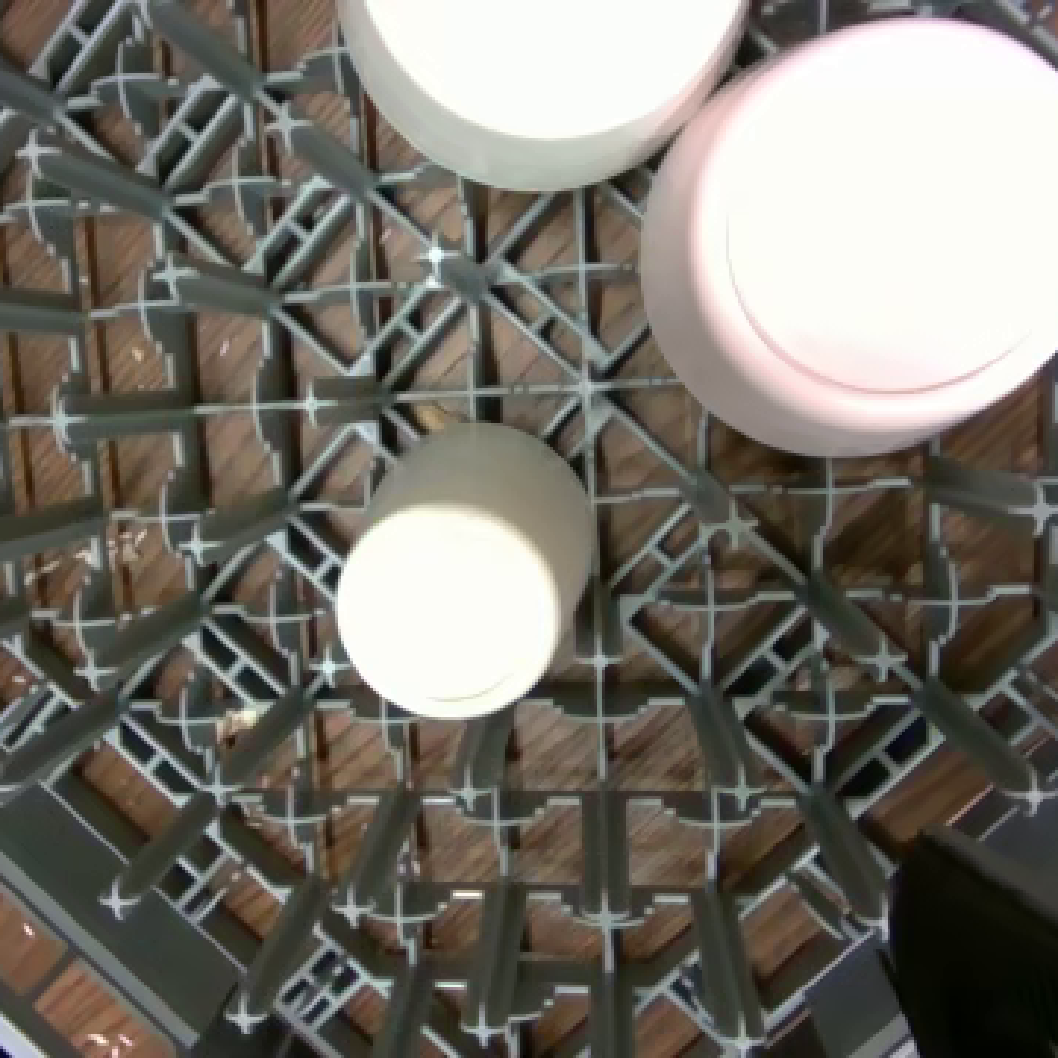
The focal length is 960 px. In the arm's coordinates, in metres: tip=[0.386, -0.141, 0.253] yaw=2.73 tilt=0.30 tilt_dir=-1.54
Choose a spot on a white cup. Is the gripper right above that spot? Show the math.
White cup: pixel (474, 553)
Going straight down, the gripper lands at: (516, 579)
Offset right in the picture ≈ -0.010 m
Offset up in the picture ≈ 0.006 m
Picture right, in the arm's axes = (cos(yaw), sin(yaw)) = (cos(2.73), sin(2.73)) = (-0.916, 0.400)
Picture up, in the arm's axes = (-sin(yaw), cos(yaw)) = (-0.400, -0.916)
Move = offset right × picture right + offset up × picture up = -0.010 × (-0.916, 0.400) + 0.006 × (-0.400, -0.916) = (0.007, -0.009) m
Goal = tip + move = (0.386, -0.141) + (0.007, -0.009) = (0.393, -0.150) m
Distance to move = √(0.007² + (-0.009)²) = 0.011 m
Lined up (within 0.02 m)? 0.011 < 0.02, so yes
